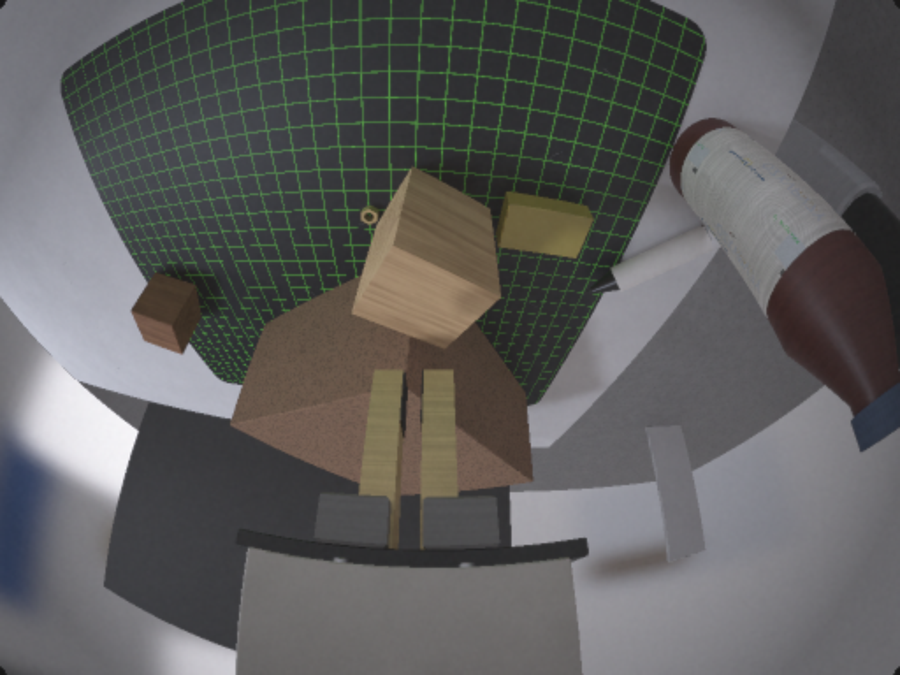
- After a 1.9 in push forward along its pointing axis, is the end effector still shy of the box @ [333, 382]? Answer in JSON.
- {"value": false}
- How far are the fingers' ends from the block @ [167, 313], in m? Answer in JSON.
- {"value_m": 0.229}
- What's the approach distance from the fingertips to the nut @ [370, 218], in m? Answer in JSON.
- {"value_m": 0.105}
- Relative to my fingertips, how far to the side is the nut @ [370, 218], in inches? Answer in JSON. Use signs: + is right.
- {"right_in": -1.2}
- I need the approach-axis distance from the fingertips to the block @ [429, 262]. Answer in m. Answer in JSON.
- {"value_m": 0.031}
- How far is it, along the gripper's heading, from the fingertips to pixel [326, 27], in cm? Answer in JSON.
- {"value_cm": 9.5}
